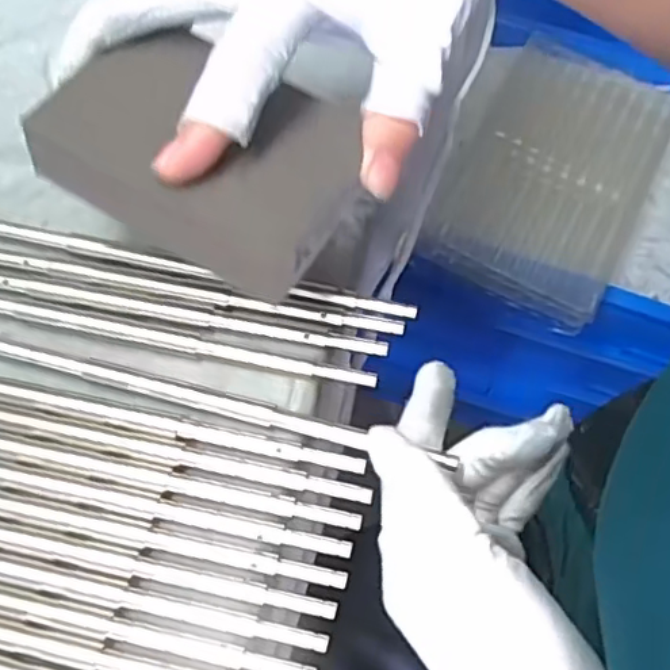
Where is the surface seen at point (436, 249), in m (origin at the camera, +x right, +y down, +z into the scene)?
(0.087, -0.072, 0.646)

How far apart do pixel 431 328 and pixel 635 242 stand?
9.36 inches

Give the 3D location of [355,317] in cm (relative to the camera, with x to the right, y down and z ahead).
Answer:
(0.8, -0.6, 29.7)

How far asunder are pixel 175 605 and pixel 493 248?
500mm

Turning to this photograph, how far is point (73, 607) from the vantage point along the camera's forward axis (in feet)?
0.827

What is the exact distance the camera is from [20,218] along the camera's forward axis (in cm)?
32.2

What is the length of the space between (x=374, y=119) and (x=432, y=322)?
604 millimetres

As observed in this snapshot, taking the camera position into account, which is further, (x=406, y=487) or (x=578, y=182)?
(x=578, y=182)

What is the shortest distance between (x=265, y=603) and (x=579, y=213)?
0.545 m

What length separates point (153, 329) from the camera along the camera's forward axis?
0.296m

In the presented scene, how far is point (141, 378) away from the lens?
0.945ft

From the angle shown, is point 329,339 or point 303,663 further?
point 329,339

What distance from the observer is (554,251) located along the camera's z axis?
0.689m

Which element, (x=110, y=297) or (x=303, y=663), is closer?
(x=303, y=663)

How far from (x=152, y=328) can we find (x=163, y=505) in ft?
0.229

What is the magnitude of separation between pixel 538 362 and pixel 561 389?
0.042 m

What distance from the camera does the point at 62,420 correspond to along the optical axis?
282mm

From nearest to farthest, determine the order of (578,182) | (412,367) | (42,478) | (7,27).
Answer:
(42,478)
(7,27)
(578,182)
(412,367)

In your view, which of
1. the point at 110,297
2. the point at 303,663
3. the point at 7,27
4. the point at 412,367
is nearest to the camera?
the point at 303,663

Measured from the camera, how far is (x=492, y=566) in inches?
9.39

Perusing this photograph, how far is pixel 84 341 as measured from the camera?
0.977 feet

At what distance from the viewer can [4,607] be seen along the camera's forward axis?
0.253 metres

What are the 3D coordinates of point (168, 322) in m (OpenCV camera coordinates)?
(-0.064, -0.004, 0.298)
